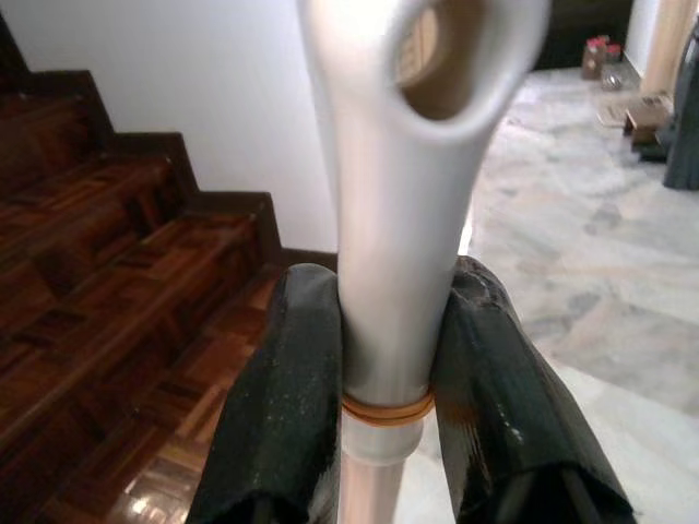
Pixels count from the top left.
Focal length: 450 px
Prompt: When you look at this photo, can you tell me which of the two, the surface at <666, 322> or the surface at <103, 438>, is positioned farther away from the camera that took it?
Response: surface at <666, 322>

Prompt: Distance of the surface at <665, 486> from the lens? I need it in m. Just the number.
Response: 0.782

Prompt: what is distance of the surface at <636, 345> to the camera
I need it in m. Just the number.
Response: 1.012

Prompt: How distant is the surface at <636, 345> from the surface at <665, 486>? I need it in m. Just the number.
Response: 0.322

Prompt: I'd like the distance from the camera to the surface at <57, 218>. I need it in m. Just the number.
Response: 0.894

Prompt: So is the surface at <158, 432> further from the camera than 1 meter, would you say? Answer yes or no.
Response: no

